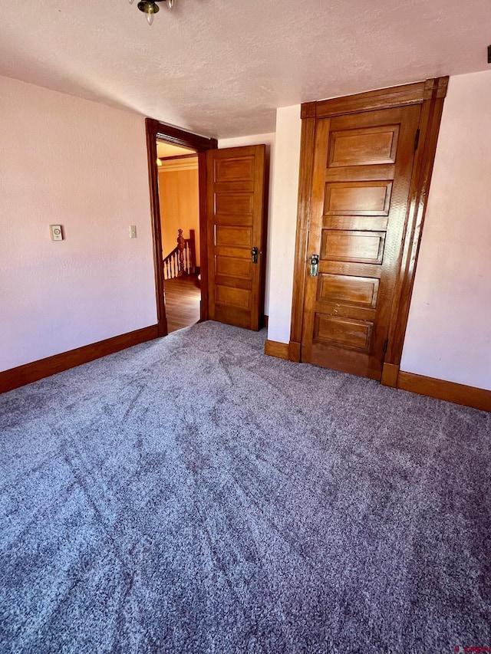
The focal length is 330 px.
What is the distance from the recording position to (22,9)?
1.50m

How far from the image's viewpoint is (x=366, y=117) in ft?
8.21

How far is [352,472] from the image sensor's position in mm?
1845

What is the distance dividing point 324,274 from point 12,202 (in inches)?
100

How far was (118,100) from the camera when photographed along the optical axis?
271cm

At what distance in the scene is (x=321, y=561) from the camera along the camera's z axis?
4.46ft

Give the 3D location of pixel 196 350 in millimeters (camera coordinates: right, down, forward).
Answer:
(-527, 253, 3494)

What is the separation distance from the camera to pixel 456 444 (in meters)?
2.10

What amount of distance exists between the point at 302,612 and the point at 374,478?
829 millimetres

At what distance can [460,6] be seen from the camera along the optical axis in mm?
1450

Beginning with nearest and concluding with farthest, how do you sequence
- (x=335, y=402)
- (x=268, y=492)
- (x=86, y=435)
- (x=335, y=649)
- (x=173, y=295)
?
1. (x=335, y=649)
2. (x=268, y=492)
3. (x=86, y=435)
4. (x=335, y=402)
5. (x=173, y=295)

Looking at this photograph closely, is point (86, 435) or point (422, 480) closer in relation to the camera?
point (422, 480)

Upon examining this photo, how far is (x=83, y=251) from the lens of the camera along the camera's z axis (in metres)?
2.97

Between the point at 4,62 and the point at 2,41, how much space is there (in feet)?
1.09

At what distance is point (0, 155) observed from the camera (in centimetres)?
234

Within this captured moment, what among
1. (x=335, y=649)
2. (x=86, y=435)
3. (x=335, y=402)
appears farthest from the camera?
(x=335, y=402)

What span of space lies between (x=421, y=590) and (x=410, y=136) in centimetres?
268

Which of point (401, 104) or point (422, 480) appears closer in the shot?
point (422, 480)

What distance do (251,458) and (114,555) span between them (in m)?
0.83

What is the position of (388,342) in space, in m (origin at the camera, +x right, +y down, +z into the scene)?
(1.20, 0.13, 2.75)

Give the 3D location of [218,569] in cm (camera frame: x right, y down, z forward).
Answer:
(-11, 98, 132)

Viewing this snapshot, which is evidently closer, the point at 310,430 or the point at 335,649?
the point at 335,649

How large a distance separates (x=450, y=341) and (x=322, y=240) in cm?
130
